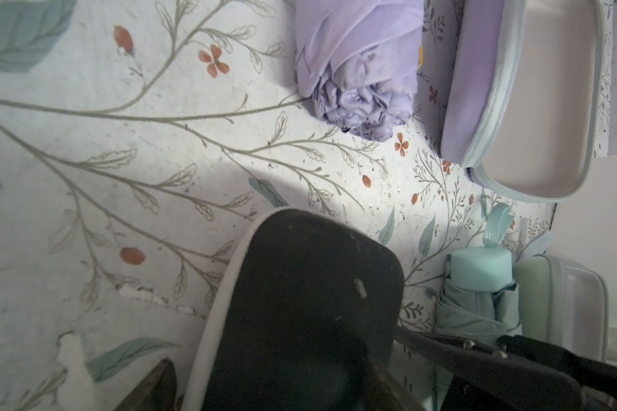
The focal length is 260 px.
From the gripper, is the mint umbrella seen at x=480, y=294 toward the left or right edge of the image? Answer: Right
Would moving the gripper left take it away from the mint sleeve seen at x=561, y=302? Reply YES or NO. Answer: YES
